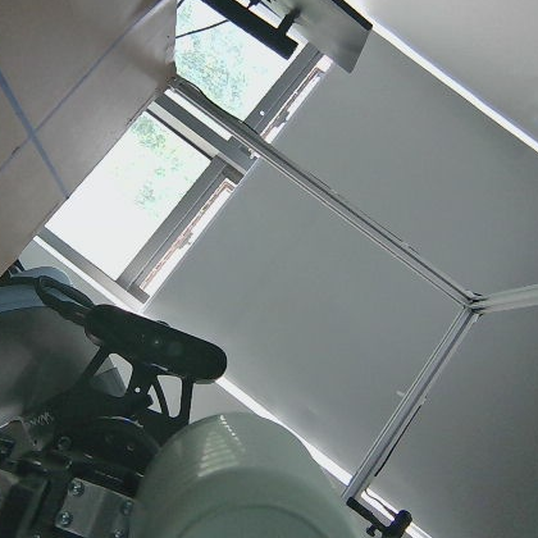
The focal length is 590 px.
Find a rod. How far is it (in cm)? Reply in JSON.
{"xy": [304, 179], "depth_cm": 144.9}
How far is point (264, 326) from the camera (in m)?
2.58
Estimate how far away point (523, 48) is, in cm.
241.1
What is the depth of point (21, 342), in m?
0.43
